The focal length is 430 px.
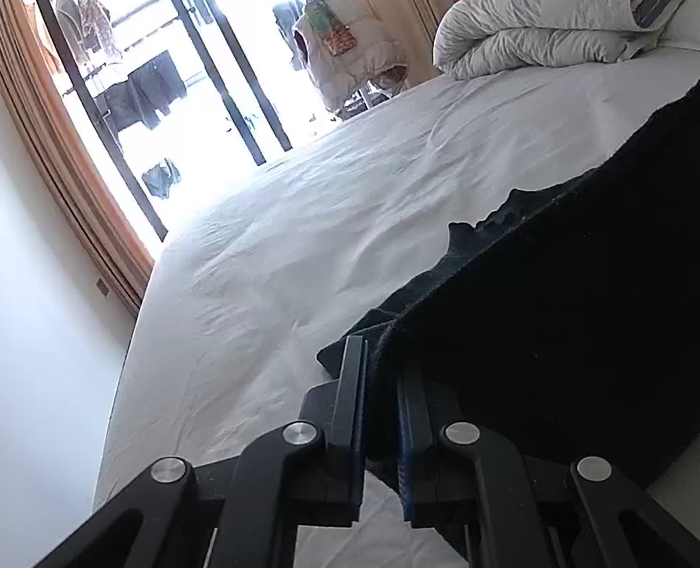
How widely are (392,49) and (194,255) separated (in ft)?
5.934

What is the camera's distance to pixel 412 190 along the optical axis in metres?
0.763

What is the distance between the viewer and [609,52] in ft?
2.963

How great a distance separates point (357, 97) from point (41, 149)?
6.164 ft

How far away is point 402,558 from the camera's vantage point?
0.778ft

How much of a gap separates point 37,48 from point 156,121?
3.232 feet

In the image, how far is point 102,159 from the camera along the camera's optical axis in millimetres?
2253

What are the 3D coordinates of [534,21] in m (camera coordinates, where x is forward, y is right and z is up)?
(1.063, 0.574, 0.816)

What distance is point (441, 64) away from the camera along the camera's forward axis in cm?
153.3

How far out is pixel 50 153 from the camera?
1.882 m

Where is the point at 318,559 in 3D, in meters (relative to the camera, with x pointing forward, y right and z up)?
(0.259, -0.026, -0.197)

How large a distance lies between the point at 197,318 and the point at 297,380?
313 mm

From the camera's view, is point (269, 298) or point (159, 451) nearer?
point (159, 451)

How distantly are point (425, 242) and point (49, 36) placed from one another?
2773 mm

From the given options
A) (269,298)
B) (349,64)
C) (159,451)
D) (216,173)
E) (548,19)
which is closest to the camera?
(159,451)

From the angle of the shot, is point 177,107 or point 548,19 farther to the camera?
point 177,107

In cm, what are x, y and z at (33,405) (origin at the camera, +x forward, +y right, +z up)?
(116.3, -112.0, -46.1)

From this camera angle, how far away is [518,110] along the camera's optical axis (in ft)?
2.909

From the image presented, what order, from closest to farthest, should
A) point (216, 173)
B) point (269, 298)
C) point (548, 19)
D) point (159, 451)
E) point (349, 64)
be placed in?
point (159, 451)
point (269, 298)
point (548, 19)
point (349, 64)
point (216, 173)

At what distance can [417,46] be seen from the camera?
2.308 metres

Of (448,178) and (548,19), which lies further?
(548,19)

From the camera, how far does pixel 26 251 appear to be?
1534 millimetres

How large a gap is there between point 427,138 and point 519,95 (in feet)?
0.977
